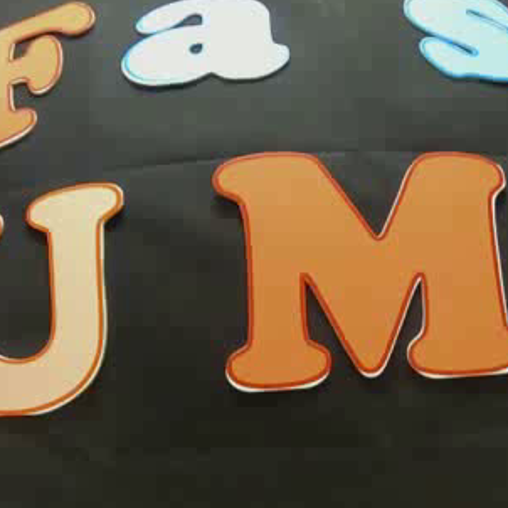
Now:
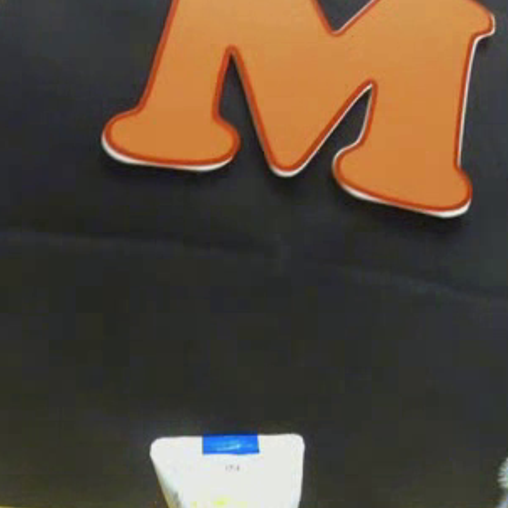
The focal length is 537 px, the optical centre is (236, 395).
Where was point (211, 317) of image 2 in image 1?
[341, 493]
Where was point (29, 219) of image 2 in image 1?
[187, 440]
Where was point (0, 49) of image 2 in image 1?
[119, 297]
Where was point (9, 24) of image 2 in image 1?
[118, 272]
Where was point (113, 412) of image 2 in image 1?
out of view
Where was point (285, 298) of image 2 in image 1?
[395, 468]
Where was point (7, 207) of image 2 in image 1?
[168, 433]
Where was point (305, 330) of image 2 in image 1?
[416, 489]
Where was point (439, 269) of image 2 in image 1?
out of view
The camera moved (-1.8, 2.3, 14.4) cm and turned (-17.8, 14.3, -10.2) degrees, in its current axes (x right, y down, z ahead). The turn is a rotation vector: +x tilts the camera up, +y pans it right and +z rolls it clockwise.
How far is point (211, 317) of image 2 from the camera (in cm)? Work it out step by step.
In image 1: (341, 493)
Lens distortion: too large to triangulate
Estimated depth ~ 48.3 cm
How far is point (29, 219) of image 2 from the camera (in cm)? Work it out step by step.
In image 1: (187, 440)
Lens distortion: too large to triangulate
Estimated depth ~ 41.4 cm
